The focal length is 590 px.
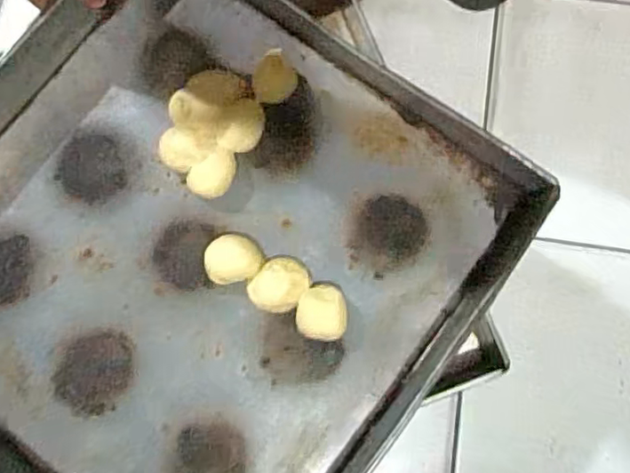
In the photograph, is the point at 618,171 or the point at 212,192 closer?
the point at 212,192

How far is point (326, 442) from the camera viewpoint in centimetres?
50.8

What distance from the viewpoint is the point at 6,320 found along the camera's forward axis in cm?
53.0

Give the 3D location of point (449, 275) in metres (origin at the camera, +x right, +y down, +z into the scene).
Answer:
(0.120, 0.034, 0.526)

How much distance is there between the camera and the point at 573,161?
683 millimetres

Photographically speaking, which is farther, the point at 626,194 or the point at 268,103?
the point at 626,194

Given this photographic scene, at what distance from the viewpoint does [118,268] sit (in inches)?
21.17

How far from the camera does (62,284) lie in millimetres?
536

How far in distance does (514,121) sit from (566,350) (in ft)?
0.87

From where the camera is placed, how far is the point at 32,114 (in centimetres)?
55.5

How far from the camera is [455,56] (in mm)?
692

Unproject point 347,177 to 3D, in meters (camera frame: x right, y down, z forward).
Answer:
(0.030, -0.055, 0.539)

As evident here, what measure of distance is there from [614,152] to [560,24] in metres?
0.17

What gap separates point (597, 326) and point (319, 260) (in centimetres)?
34.3

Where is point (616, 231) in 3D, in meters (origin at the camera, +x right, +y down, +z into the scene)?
(0.347, -0.006, 0.675)

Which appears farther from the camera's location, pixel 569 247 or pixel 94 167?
pixel 569 247

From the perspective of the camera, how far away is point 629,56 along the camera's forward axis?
27.36 inches

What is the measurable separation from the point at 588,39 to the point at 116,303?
61.2 cm

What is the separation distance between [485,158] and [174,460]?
38.2 cm

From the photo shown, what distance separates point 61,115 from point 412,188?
1.118ft

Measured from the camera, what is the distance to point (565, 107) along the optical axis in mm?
687
